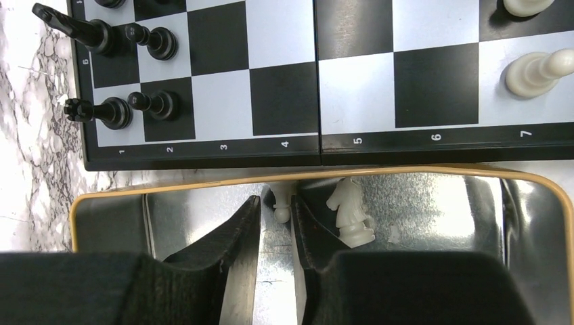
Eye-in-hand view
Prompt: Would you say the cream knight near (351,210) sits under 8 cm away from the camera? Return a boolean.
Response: False

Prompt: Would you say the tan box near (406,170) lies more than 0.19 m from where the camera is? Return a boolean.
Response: False

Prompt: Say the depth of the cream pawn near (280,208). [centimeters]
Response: The distance between the lens and the cream pawn near (280,208) is 14.5 cm.

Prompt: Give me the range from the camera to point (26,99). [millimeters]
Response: Point (26,99) lies at roughly 201 mm from the camera.

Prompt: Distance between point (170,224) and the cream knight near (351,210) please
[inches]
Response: From point (170,224) to the cream knight near (351,210) it is 4.2 in.

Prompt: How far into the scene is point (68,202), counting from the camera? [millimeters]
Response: Point (68,202) is at a depth of 198 mm.

